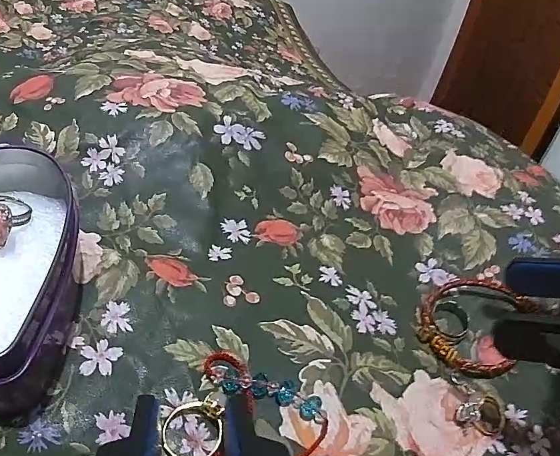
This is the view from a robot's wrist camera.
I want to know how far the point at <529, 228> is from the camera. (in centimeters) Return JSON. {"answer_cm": 22.4}
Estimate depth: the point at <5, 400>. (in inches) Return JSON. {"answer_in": 3.5}
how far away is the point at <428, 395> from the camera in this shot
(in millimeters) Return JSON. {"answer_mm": 155}
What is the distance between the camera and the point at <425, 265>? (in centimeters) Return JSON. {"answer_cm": 22.0}
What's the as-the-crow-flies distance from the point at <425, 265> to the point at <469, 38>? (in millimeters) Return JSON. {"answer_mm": 2196}
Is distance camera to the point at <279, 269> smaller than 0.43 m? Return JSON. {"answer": true}
